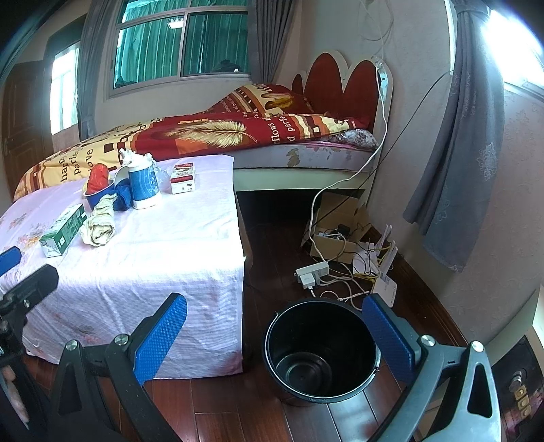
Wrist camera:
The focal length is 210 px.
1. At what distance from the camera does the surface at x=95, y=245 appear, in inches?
I'd estimate 9.5 in.
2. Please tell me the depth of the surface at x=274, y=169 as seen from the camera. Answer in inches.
I'd say 32.2 in.
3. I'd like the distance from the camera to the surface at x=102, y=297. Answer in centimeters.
About 21.8 cm.
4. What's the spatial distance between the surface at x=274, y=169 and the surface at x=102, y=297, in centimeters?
approx 73.9 cm
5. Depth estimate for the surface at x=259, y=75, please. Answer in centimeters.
Approximately 164.4 cm.
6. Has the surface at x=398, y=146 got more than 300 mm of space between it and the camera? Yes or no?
yes
